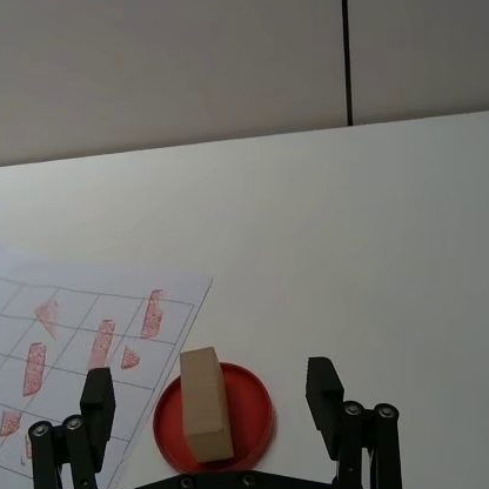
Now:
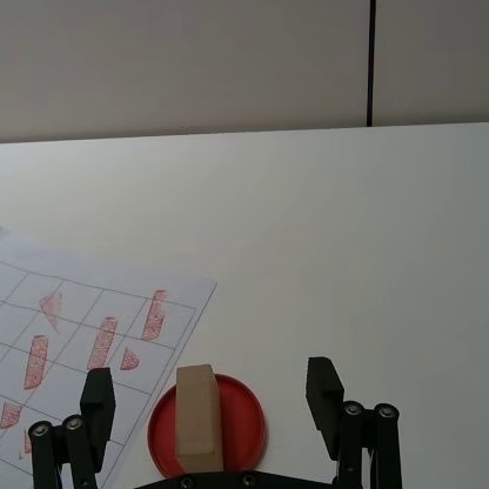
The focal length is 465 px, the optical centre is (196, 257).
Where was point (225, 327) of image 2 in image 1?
[224, 319]
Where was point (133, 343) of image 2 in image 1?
[132, 342]
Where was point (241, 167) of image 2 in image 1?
[229, 171]
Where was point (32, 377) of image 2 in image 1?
[31, 384]
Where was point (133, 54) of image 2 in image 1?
[118, 70]
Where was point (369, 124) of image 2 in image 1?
[350, 123]
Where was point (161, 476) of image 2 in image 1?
[166, 470]
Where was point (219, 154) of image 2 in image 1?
[206, 161]
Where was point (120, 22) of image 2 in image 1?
[104, 40]
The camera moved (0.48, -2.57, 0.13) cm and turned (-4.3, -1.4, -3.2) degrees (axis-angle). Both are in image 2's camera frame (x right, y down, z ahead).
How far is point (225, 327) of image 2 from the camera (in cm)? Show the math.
In image 1: (224, 319)
Lens distortion: small
Without the rotation = (224, 319) rotated by (4.3, 1.4, 3.2) degrees = (233, 286)
Parallax in y = 286 - 327 = -41 px
Pixels from centre = 286 - 257 = 29 px
Depth = (focal length · move down - pixels from centre · move ahead) / parallax = (465 · (-2.57) - 29 · 0.13) / (-41) = (-1195.05 - 3.77) / (-41) = -1198.82 / (-41) = 29.2 cm
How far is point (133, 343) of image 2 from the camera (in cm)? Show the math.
In image 1: (132, 342)
Lens distortion: small
Without the rotation = (132, 342) rotated by (4.3, 1.4, 3.2) degrees = (141, 303)
Parallax in y = 303 - 343 = -40 px
Pixels from centre = 303 - 257 = 46 px
Depth = (focal length · move down - pixels from centre · move ahead) / parallax = (465 · (-2.57) - 46 · 0.13) / (-40) = (-1195.05 - 5.98) / (-40) = -1201.03 / (-40) = 30.0 cm
